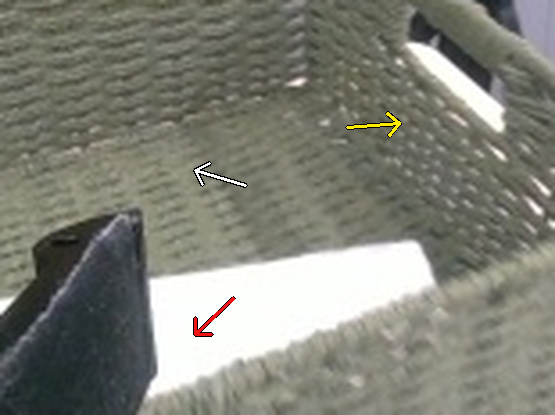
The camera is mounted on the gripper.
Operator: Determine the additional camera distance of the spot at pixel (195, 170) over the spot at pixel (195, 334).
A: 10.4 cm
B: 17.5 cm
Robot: A
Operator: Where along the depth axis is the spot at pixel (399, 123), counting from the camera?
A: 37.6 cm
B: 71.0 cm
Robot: A
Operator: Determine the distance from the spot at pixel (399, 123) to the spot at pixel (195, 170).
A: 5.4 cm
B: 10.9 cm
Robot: B
